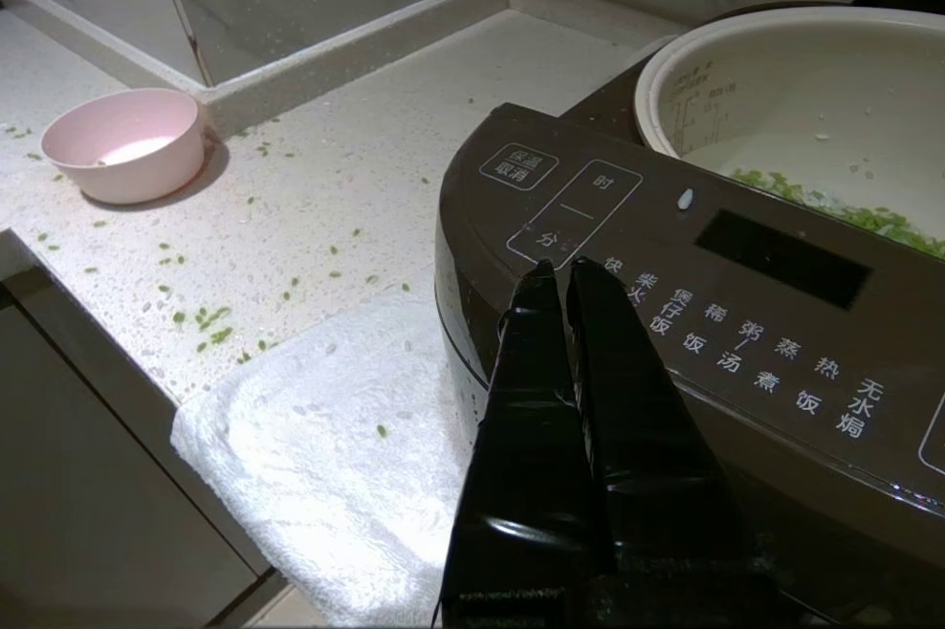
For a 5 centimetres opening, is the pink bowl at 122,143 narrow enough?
No
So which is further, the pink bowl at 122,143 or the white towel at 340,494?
The pink bowl
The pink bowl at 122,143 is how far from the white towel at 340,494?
Around 16.7 inches
